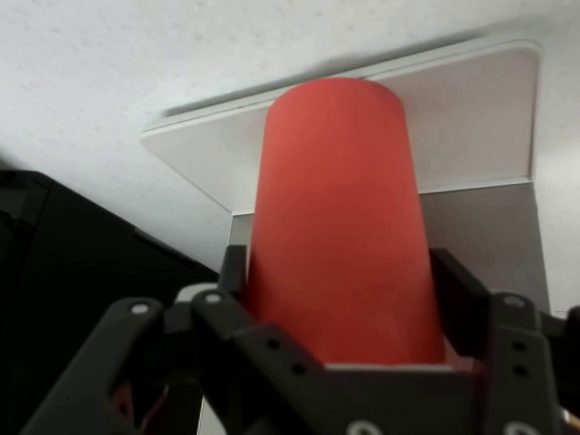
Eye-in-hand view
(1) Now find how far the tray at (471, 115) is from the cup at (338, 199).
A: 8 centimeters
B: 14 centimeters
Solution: A
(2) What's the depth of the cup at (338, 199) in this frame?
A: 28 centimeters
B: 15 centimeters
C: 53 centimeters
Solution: B
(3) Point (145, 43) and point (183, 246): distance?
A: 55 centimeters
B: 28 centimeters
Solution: B
